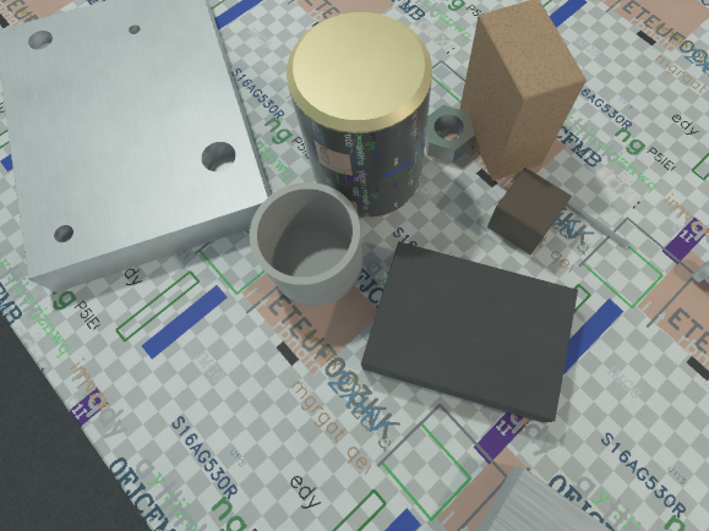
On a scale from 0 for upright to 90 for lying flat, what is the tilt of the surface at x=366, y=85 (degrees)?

90

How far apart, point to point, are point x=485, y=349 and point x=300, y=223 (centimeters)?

14

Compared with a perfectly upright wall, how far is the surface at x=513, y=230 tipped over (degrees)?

0

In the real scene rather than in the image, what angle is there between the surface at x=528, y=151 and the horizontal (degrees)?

90

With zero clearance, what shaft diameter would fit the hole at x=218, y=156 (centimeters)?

2

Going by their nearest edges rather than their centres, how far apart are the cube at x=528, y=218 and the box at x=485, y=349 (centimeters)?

2

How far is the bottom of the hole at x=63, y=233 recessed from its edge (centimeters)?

1

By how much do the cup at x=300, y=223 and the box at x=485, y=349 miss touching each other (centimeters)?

2

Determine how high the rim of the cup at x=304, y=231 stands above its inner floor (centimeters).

5

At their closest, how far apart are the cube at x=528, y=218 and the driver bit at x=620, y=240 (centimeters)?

1

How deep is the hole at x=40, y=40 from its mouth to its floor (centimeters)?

1

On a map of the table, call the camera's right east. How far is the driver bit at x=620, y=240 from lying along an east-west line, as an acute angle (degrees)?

42

